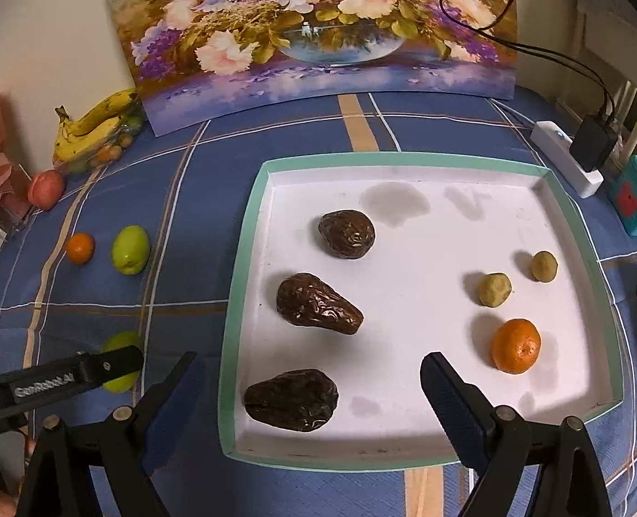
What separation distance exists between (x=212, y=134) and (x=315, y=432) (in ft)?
1.184

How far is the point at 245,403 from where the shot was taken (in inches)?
5.88

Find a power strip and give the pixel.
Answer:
(565, 155)

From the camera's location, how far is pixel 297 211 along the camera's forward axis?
23.9 centimetres

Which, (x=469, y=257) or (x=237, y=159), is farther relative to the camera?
(x=237, y=159)

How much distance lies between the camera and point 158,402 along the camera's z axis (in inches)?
2.67

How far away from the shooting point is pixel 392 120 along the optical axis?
0.976 feet

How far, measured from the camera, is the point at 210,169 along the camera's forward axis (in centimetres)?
29.0

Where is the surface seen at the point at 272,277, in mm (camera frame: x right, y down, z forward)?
(-35, 14, 209)

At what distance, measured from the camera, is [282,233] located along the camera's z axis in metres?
0.229

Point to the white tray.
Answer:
[240, 256]

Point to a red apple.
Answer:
[46, 188]

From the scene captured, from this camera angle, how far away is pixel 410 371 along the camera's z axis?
0.163 metres

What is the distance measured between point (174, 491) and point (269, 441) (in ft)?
0.301

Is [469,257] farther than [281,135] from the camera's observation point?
No

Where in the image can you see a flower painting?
(313, 32)

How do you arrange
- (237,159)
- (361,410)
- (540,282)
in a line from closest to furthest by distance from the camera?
(361,410) < (540,282) < (237,159)

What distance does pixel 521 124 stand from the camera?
0.976 ft

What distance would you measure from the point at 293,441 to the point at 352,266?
129 millimetres

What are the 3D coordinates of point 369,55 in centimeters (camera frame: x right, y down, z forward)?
(7.1, -27.8, 30.5)

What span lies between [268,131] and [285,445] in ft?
1.050
